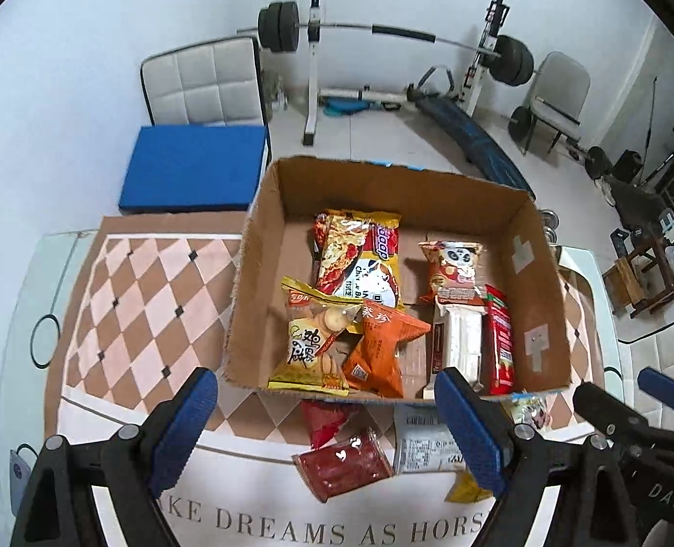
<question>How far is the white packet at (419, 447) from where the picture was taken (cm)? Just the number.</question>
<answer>28.6</answer>
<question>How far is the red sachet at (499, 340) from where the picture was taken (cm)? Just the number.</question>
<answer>31.4</answer>
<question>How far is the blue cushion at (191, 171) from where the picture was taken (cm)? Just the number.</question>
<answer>76.1</answer>
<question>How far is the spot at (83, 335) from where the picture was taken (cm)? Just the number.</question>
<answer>32.0</answer>
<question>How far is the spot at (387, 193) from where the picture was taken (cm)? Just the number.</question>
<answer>37.1</answer>
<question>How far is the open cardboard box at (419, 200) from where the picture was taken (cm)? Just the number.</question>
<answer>37.5</answer>
